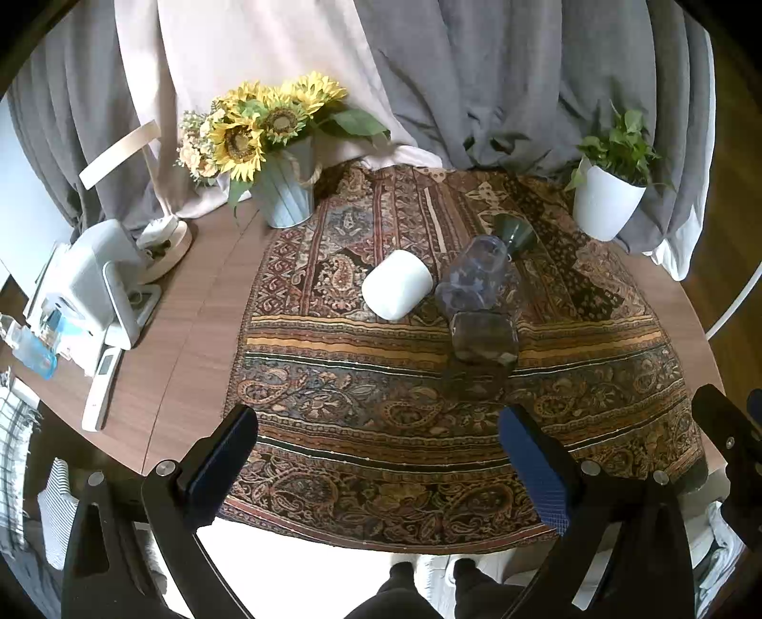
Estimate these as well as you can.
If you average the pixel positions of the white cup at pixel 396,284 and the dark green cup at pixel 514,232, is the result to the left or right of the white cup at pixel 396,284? right
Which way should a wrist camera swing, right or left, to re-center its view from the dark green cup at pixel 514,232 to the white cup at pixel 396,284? left
